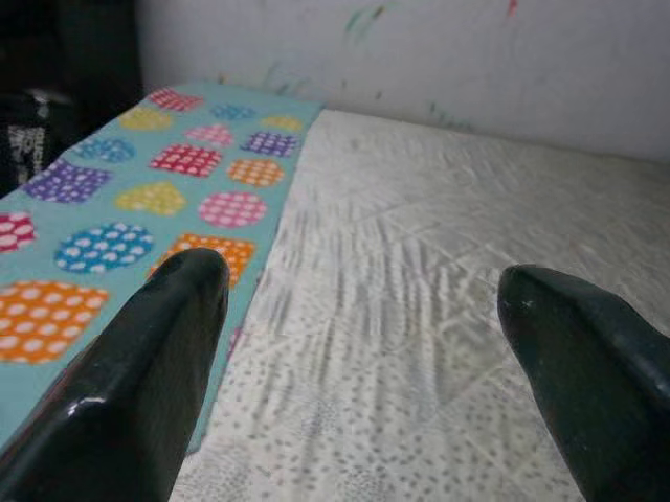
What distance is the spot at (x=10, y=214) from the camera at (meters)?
roughly 0.733 m

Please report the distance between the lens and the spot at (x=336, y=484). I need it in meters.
roughly 0.433 m

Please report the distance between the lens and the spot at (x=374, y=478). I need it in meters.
roughly 0.443 m

